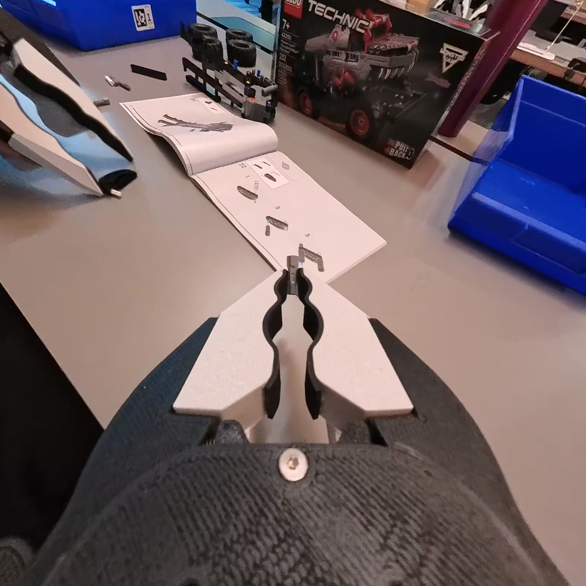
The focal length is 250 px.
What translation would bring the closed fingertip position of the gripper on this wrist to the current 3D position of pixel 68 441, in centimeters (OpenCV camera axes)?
(-19.9, 14.6, 6.5)

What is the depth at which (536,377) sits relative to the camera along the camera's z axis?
8.36 inches

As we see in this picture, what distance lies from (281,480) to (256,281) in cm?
17.9

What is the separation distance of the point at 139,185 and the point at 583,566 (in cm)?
45.0

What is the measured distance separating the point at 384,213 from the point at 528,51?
1514 mm

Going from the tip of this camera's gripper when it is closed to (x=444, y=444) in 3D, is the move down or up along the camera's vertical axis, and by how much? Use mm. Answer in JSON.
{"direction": "down", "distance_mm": 49}

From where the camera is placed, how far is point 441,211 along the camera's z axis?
0.32 meters

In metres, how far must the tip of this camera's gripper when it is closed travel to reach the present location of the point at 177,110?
0.35

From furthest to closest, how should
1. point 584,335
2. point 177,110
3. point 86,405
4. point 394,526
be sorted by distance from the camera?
point 177,110 → point 584,335 → point 86,405 → point 394,526

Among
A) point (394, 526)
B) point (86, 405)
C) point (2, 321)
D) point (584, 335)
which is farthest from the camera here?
point (584, 335)

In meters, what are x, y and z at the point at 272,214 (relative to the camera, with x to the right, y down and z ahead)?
(-0.022, -0.084, 0.264)

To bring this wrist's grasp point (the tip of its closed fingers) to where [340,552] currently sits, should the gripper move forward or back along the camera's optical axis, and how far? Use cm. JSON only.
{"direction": "back", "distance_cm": 11.3}

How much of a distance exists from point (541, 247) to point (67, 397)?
47.9cm

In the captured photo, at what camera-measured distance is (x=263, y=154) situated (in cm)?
32.1

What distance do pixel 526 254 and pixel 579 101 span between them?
0.29 meters

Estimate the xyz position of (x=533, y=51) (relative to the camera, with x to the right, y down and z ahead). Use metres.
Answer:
(1.049, -1.052, 1.071)

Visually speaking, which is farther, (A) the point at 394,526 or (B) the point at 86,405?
(B) the point at 86,405

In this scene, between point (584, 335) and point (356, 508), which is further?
point (584, 335)

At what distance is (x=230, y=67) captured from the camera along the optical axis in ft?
1.12

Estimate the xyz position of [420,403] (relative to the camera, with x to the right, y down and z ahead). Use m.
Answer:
(0.034, 0.029, 0.065)

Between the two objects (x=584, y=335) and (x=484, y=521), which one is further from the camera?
(x=584, y=335)

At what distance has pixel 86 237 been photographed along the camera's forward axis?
8.38 inches

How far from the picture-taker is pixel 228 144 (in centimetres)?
28.8

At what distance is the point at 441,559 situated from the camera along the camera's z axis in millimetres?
39

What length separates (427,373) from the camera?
7.3 cm

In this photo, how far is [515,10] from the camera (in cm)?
33.1

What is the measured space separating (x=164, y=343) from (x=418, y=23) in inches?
16.36
